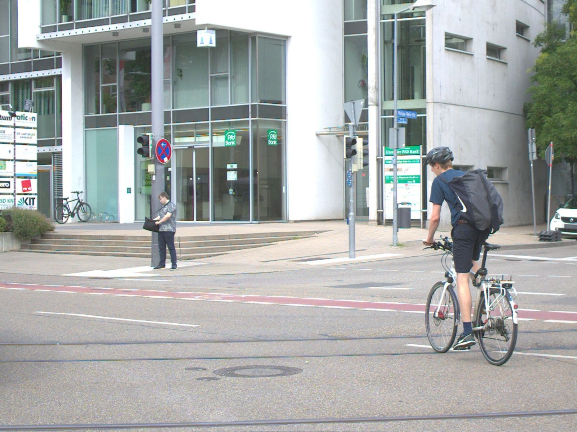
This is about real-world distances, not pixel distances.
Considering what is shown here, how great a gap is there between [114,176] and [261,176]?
7374 mm

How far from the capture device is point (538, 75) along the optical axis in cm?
4741

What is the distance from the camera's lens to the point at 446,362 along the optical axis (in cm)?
1131

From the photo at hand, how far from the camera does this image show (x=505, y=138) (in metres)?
43.7

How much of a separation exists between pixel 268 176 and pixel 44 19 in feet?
35.1

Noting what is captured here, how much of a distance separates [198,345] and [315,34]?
102ft

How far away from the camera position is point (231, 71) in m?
42.7

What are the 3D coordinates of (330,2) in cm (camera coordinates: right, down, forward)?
(148, -750, 4355)

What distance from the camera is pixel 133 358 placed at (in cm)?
1201

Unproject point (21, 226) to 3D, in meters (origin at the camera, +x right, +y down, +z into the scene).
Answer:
(-7.86, 0.30, 36.27)

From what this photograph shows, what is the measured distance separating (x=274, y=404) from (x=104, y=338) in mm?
5011

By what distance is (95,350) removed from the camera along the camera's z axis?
12585 millimetres

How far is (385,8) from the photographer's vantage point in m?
40.7

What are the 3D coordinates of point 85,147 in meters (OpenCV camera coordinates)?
(-7.64, -2.55, 46.47)

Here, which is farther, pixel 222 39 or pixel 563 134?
pixel 563 134

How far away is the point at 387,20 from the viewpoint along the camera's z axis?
1609 inches

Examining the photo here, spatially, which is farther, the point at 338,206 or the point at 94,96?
the point at 94,96

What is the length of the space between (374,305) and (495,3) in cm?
2700

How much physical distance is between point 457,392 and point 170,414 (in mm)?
2230

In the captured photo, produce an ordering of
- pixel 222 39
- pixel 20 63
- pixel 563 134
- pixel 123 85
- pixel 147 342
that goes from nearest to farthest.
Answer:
pixel 147 342, pixel 222 39, pixel 563 134, pixel 123 85, pixel 20 63

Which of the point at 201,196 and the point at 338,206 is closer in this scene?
the point at 338,206

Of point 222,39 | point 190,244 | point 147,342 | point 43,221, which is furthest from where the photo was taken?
point 222,39

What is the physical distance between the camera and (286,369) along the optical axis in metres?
11.1
